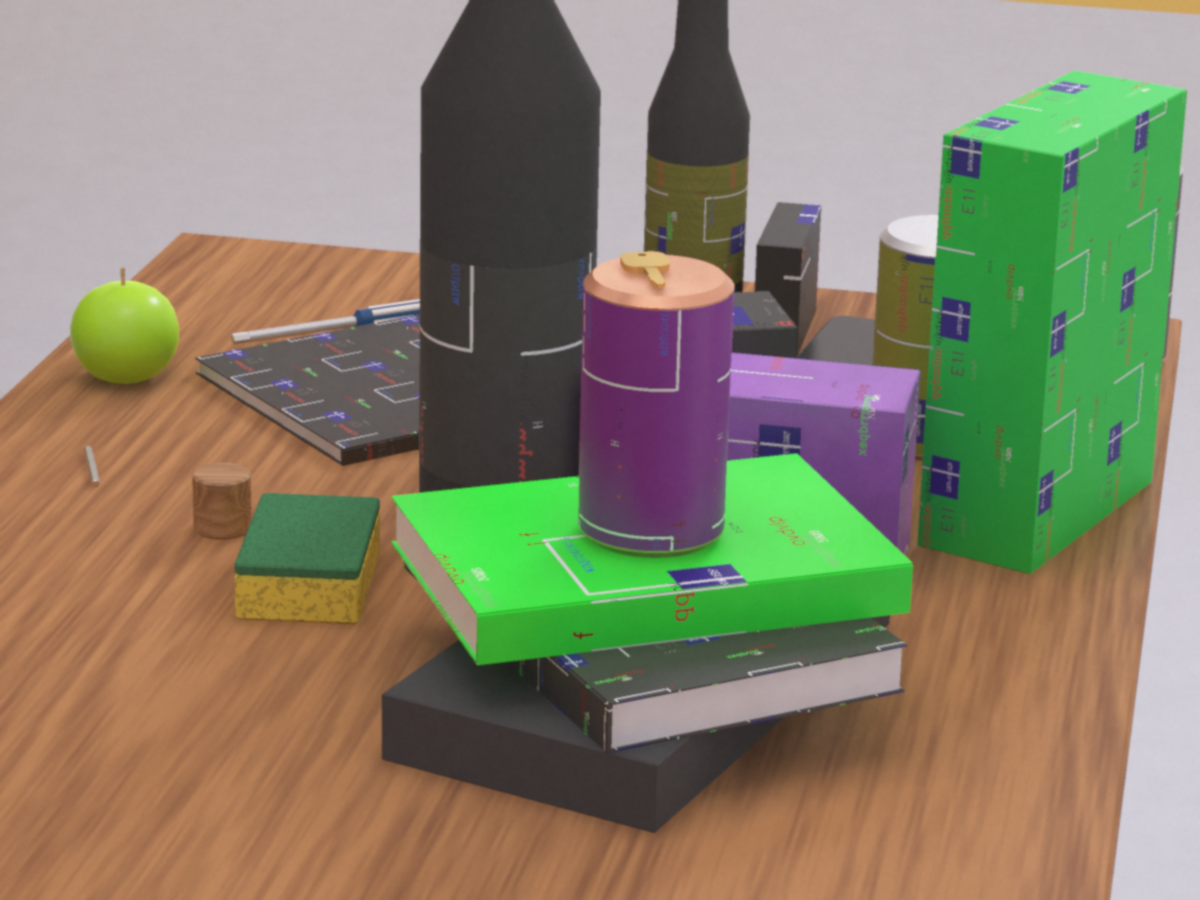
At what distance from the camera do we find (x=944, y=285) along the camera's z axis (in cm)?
162.9

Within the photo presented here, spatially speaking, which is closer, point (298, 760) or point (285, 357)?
point (298, 760)

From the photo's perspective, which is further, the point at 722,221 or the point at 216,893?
the point at 722,221

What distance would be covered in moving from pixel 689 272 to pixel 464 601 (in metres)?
0.175

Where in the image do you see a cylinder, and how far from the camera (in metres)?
[221, 500], 1.662 metres

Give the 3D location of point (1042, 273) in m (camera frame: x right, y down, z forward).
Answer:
(0.214, -0.086, 1.598)

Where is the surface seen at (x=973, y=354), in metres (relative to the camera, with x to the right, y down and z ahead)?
(0.185, -0.047, 1.632)

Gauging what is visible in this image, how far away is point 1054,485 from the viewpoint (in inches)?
65.11

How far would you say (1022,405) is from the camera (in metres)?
1.626

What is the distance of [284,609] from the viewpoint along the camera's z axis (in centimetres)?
157.5

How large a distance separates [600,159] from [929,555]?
140.98 inches

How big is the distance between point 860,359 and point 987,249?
0.316m

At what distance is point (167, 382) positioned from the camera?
188.2 centimetres

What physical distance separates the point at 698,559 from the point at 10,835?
32.2 centimetres

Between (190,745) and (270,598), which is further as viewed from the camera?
(270,598)

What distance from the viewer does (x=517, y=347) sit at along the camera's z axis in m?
1.609

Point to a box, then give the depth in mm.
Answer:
[1048, 316], 1603 mm

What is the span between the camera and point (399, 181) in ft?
16.653

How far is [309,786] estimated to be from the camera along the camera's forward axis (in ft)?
4.660
